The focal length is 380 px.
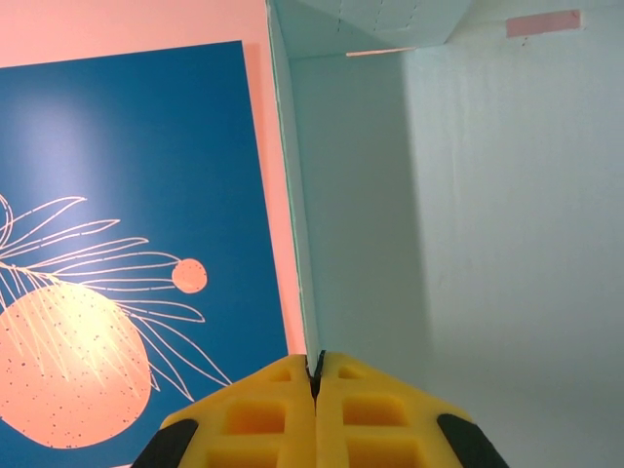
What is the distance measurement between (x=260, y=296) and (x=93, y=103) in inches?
10.10

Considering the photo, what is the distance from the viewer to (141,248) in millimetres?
392

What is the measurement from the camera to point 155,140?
385mm

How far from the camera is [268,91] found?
15.32 inches

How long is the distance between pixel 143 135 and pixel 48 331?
0.738 feet

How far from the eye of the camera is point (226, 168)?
392 millimetres

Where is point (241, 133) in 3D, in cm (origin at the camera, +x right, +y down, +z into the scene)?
(-7.3, -10.2, 39.1)

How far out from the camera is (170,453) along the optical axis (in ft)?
0.18

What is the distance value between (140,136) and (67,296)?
7.13 inches

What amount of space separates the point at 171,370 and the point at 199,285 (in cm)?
9.6

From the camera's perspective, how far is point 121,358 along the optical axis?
0.40m

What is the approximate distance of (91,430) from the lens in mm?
400

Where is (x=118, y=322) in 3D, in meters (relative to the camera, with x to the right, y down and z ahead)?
(-0.202, 0.092, 0.396)

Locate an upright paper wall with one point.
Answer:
(458, 224)

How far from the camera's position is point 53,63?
37.2 cm
